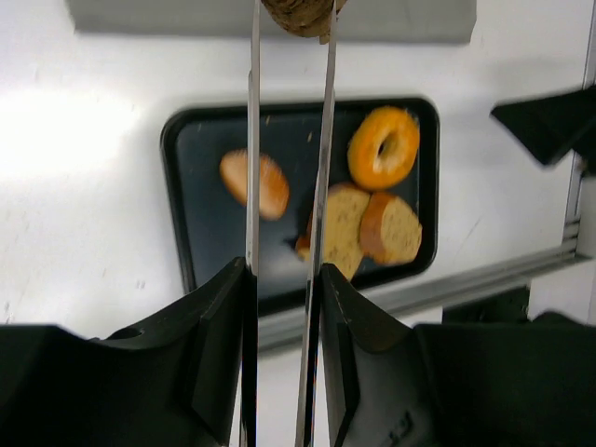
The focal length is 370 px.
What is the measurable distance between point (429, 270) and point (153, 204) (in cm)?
39.7

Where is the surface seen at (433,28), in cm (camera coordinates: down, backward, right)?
(-24.5, -44.7, 16.7)

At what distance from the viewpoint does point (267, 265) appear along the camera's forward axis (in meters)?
0.439

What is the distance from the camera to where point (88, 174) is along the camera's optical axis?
34.4 centimetres

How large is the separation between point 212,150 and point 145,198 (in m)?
0.084

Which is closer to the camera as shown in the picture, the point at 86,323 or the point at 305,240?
the point at 86,323

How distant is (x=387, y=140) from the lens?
1.474ft

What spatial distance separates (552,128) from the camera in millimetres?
295

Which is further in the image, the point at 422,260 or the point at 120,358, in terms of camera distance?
the point at 422,260

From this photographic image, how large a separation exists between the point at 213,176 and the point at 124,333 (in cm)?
33.0

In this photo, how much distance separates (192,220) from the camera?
15.42 inches

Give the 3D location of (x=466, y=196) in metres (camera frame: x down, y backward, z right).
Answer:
(-0.046, -0.546, 0.252)

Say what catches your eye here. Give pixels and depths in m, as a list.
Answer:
- gray mat [168, 17]: 0.336 m

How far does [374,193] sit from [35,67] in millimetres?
362

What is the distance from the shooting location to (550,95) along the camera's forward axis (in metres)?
0.297

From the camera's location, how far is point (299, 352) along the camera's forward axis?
0.481 meters

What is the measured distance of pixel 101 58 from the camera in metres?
0.328

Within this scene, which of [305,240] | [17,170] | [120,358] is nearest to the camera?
[120,358]
